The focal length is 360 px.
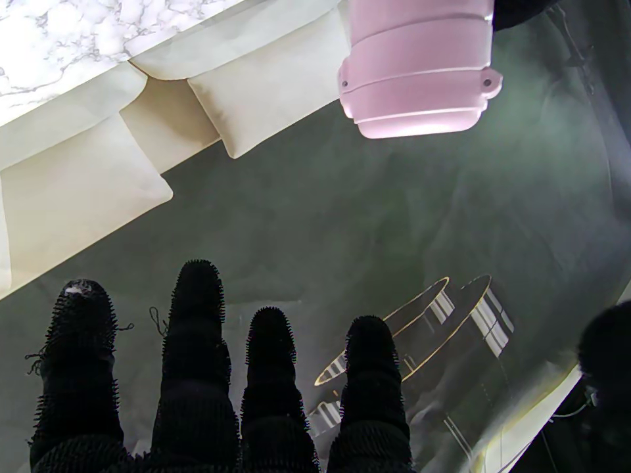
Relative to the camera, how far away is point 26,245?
1.461ft

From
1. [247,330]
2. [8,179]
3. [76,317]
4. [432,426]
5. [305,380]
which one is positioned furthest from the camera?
[432,426]

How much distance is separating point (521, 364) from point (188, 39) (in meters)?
0.963

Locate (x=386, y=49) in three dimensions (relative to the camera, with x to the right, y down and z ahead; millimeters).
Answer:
(31, -85, 170)

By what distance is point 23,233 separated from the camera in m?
0.444

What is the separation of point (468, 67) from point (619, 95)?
1.170 meters

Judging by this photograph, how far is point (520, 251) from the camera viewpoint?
0.923 meters

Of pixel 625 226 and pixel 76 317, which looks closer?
pixel 76 317

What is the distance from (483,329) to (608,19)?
0.837 meters

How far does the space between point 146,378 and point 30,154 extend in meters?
0.366

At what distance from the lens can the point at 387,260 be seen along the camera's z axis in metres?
0.794

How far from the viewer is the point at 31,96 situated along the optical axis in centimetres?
33.1

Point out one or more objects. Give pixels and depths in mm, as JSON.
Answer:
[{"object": "pink cap", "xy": [415, 72], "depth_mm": 168}]

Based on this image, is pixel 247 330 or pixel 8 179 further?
pixel 247 330

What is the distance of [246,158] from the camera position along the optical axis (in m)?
0.630

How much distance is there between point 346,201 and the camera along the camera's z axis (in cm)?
75.3

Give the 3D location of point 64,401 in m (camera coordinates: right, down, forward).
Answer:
(-0.060, 0.039, 0.078)

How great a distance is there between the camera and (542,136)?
95.9cm
